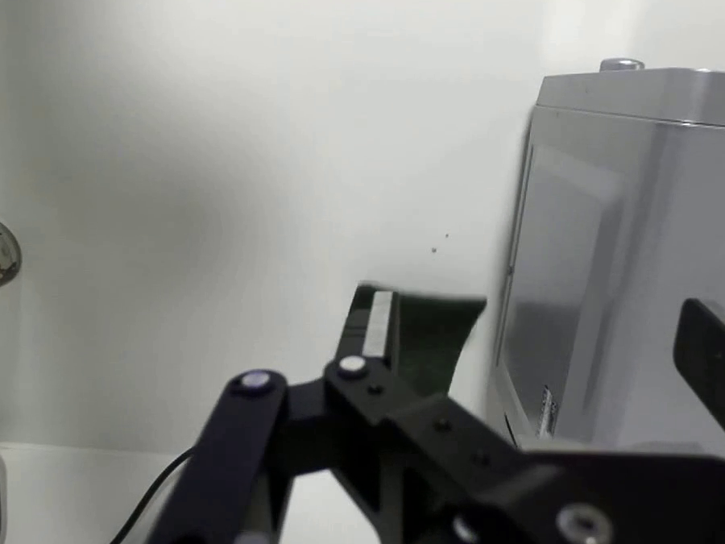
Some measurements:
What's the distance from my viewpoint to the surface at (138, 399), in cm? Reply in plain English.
The surface at (138, 399) appears at a camera distance of 57.6 centimeters.
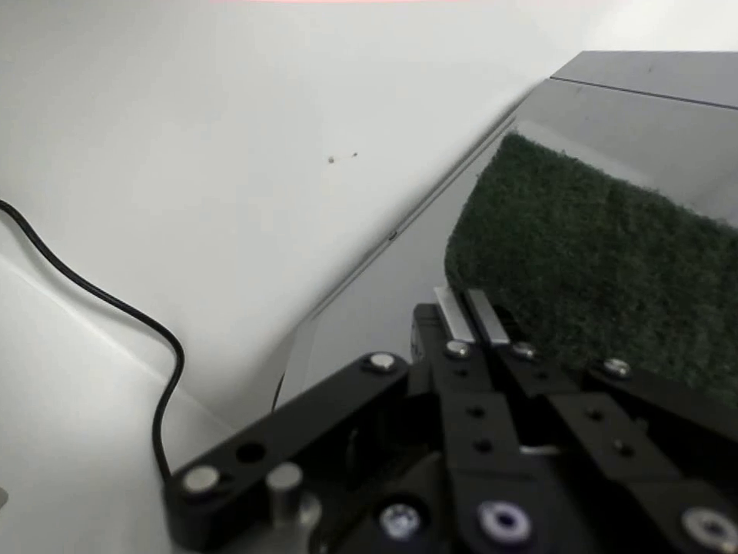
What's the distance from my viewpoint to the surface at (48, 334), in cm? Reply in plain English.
The surface at (48, 334) appears at a camera distance of 41.8 centimeters.
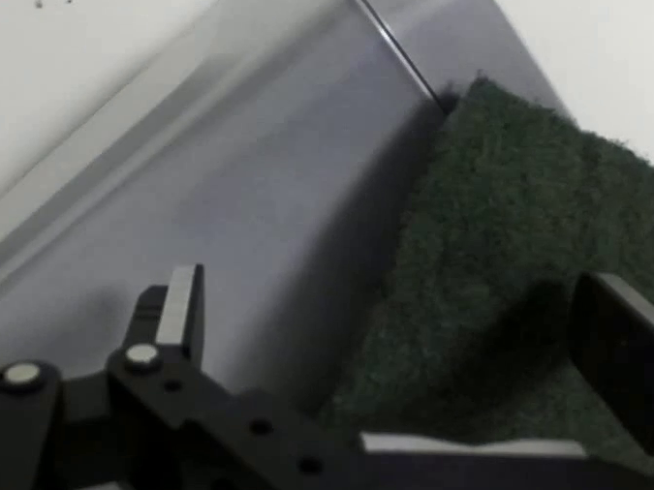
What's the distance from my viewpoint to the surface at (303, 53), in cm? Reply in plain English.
The surface at (303, 53) appears at a camera distance of 15.9 centimeters.
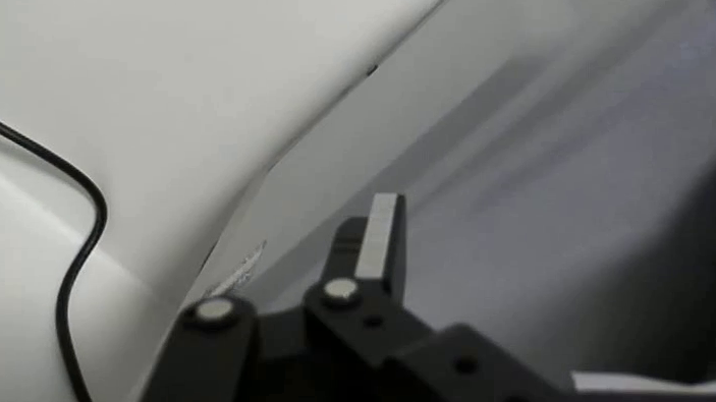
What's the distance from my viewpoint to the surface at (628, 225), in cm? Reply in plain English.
The surface at (628, 225) appears at a camera distance of 17.4 centimeters.
